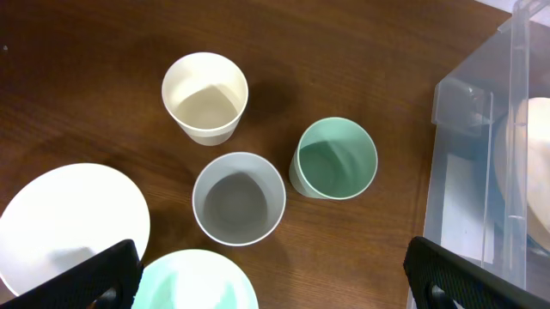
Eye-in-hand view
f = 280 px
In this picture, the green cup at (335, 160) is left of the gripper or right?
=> right
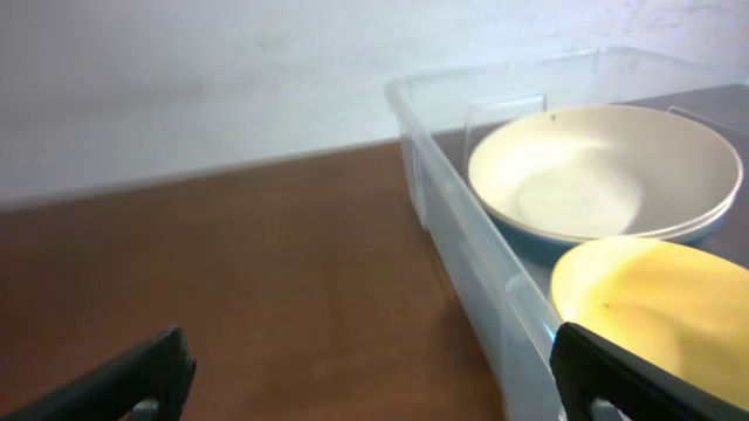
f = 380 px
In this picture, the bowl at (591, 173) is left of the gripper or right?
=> right
